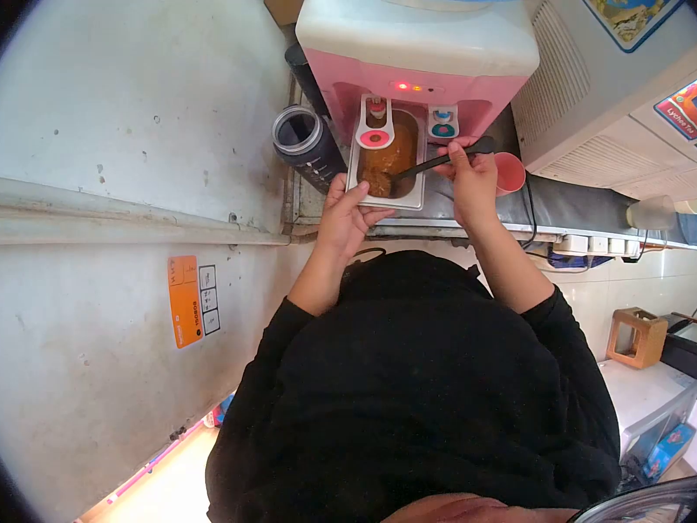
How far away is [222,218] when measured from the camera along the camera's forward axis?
1.270 ft

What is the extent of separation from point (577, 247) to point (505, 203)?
23.7cm

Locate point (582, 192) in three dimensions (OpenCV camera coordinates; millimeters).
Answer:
(539, -160, 432)

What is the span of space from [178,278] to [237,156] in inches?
9.16

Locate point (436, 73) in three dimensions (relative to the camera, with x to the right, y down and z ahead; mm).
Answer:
(87, -189, 212)

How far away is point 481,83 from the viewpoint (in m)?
0.223

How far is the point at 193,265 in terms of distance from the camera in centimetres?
32.2

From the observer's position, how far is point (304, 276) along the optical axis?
1.276 ft

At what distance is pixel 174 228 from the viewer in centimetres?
23.4

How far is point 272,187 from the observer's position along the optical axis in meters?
0.554

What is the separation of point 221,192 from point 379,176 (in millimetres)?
248

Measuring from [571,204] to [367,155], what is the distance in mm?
488

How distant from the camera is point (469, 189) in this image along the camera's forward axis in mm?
287

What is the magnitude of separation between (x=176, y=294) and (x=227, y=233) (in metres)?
0.104

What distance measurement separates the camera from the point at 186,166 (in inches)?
11.55

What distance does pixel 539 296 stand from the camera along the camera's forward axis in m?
0.289

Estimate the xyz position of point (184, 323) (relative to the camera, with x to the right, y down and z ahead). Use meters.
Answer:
(-0.214, 0.081, 0.297)

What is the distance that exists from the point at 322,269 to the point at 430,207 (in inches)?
11.09
